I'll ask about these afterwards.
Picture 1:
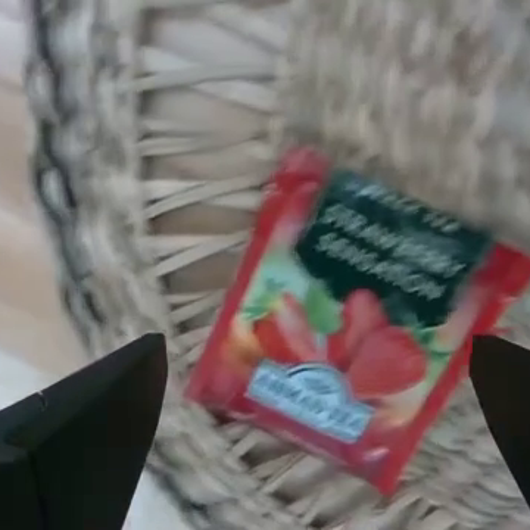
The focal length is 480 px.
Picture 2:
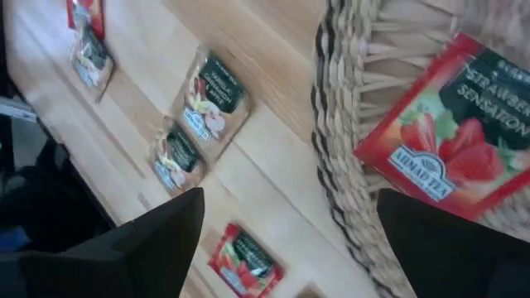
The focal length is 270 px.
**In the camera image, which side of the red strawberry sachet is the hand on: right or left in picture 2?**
left

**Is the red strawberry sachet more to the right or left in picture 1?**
right

